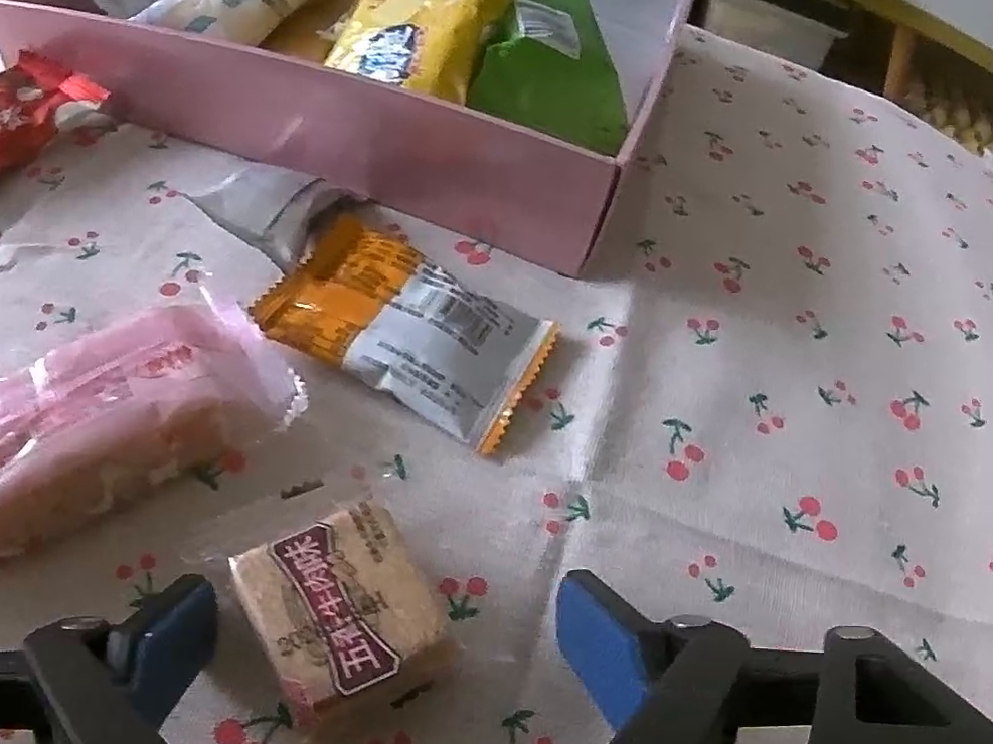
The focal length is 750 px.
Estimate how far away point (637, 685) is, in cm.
9.3
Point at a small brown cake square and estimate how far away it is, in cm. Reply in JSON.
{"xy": [345, 606], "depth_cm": 13.9}
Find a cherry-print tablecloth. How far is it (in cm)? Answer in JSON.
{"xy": [841, 337], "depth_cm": 21.3}
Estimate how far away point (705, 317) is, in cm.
21.4
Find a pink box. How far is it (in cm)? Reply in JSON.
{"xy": [389, 155], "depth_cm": 21.7}
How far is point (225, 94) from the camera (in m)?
0.226
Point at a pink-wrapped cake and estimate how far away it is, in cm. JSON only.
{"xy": [87, 426], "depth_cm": 15.4}
